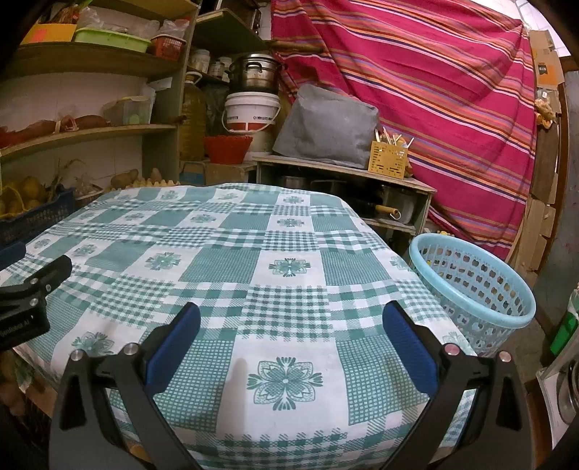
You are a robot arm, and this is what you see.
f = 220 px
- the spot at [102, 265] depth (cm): 21
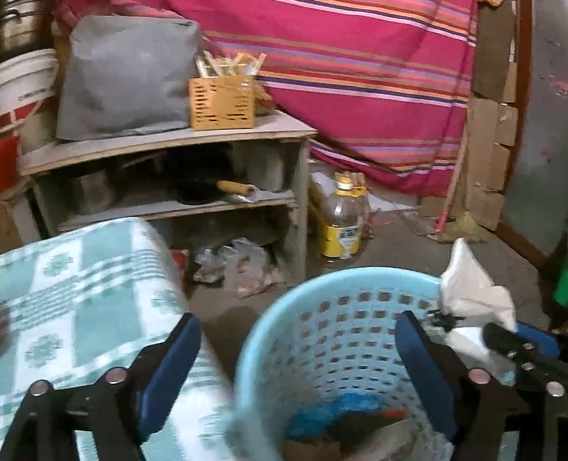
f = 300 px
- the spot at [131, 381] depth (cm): 7
